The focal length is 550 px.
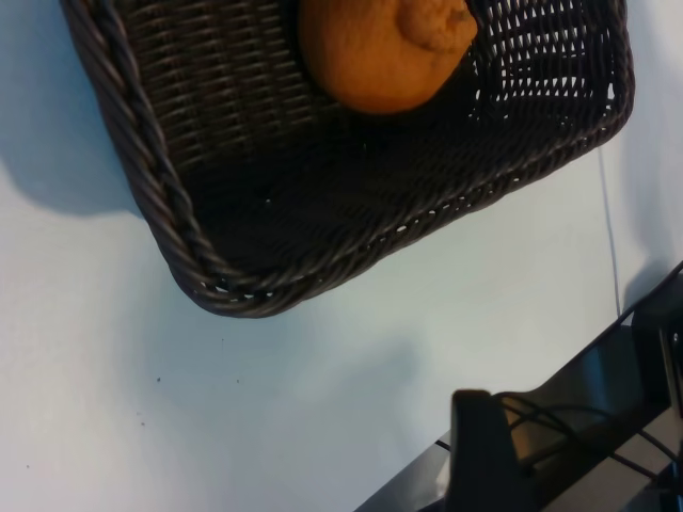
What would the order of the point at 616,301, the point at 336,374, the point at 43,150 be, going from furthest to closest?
the point at 616,301 > the point at 336,374 > the point at 43,150

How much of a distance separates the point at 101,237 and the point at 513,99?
23.9 centimetres

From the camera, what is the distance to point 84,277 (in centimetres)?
23.9

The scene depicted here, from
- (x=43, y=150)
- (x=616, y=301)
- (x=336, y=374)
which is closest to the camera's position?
(x=43, y=150)

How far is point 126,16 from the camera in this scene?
0.231 metres

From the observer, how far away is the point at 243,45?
26.4 cm

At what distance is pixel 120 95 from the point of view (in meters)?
0.169

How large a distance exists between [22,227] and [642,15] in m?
0.530

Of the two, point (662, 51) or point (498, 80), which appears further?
point (662, 51)

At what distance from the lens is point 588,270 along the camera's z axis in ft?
1.636

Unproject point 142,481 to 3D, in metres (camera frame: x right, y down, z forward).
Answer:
(-0.097, 0.113, 0.263)

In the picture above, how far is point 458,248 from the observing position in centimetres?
38.7

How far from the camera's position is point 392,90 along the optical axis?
0.268m

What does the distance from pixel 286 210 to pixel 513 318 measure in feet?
0.798

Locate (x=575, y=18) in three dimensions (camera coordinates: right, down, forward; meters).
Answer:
(0.126, -0.124, 0.308)

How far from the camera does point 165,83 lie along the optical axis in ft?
0.801

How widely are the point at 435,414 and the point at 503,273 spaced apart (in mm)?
117

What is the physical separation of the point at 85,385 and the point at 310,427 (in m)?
0.129

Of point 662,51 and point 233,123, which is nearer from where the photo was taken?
point 233,123

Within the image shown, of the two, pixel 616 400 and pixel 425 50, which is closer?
pixel 425 50

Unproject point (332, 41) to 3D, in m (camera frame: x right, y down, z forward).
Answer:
(-0.007, -0.093, 0.255)

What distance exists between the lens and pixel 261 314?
205 mm

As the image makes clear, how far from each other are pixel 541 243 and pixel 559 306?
65 millimetres
